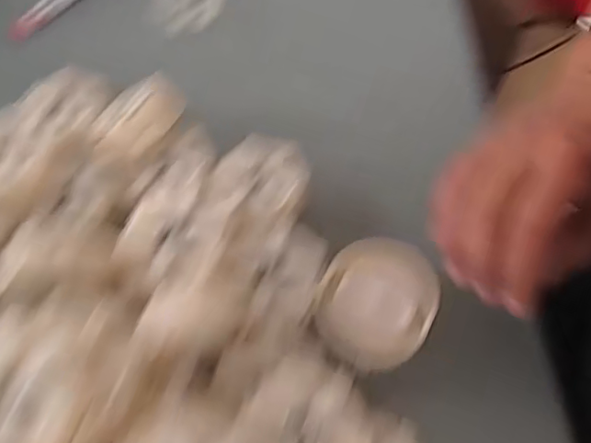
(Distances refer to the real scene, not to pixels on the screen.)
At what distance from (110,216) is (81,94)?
107 millimetres

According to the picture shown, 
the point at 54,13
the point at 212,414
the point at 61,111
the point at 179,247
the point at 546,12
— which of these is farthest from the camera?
the point at 546,12

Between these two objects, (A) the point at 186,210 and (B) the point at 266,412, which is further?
(A) the point at 186,210

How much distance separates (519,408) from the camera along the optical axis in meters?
0.356

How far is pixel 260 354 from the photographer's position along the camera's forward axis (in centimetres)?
32.2

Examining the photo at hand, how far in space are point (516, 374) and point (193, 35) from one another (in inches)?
14.14

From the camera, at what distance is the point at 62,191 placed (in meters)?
0.363

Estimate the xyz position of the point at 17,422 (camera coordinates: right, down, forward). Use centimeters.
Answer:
(-11.1, 7.9, 22.4)

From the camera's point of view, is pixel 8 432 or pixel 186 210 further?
pixel 186 210

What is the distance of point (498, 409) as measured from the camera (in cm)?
35.6

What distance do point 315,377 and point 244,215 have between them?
0.115 m

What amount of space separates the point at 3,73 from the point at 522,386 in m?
0.441

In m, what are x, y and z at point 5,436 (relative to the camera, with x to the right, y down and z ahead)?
(-0.113, 0.083, 0.220)

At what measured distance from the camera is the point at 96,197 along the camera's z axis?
36.6 centimetres

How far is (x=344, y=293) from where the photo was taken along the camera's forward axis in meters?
0.338

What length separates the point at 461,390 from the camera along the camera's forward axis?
36.2 cm

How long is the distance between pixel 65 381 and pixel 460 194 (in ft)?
0.711

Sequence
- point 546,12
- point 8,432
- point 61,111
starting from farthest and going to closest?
point 546,12 → point 61,111 → point 8,432

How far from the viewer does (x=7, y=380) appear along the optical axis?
0.231 metres

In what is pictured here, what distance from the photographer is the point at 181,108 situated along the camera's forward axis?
0.382 m

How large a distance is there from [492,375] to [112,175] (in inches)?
10.69

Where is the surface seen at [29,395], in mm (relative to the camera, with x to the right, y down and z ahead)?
(-108, 71, 230)

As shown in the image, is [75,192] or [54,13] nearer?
[75,192]
